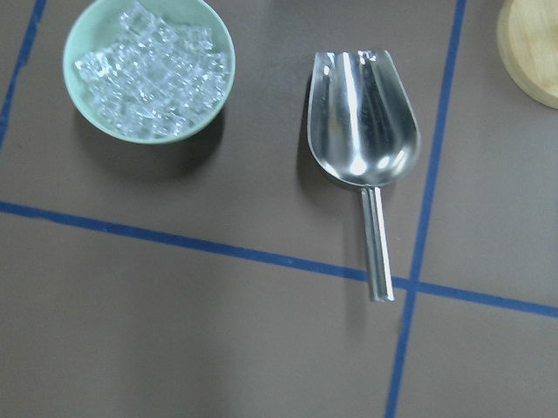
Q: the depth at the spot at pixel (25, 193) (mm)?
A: ~358 mm
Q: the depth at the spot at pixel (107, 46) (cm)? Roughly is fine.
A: ~35 cm
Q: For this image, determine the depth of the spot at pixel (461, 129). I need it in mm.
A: ~397 mm
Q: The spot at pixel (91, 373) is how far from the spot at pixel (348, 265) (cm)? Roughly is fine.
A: ~24 cm
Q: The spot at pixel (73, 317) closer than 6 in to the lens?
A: no
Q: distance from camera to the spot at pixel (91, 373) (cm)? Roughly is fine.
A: ~35 cm
